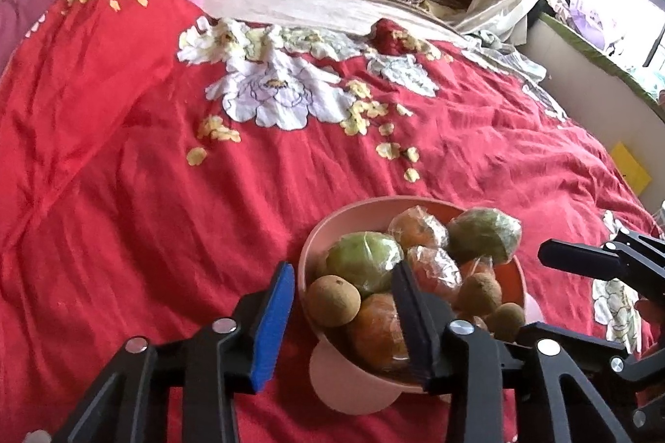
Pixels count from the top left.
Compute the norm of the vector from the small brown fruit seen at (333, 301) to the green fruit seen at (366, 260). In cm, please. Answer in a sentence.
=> The distance separating the small brown fruit seen at (333, 301) and the green fruit seen at (366, 260) is roughly 3.1 cm.
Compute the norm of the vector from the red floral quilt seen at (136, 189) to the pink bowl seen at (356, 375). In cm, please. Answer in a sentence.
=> The distance separating the red floral quilt seen at (136, 189) and the pink bowl seen at (356, 375) is roughly 18.0 cm.
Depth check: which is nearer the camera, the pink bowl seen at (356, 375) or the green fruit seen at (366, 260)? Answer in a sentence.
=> Of the pink bowl seen at (356, 375) and the green fruit seen at (366, 260), the one in front from the camera's view is the pink bowl.
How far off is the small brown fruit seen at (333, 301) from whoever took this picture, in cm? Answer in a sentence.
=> Looking through the camera, the small brown fruit seen at (333, 301) is about 13.6 cm away.
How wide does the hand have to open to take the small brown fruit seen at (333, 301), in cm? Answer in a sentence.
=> Measured across, the small brown fruit seen at (333, 301) comes to 2.7 cm.
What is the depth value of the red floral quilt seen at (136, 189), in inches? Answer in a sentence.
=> In camera coordinates, the red floral quilt seen at (136, 189) has a depth of 6.8 in.
